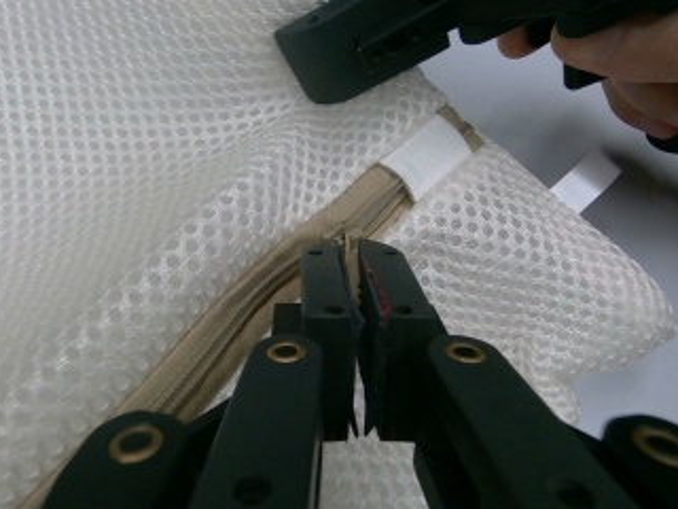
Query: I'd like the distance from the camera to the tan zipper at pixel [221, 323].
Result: 9.9 cm.
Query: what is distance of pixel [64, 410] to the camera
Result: 8.5 cm.
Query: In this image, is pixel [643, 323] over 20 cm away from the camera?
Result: Nope.
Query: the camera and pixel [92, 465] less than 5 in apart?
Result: Yep.
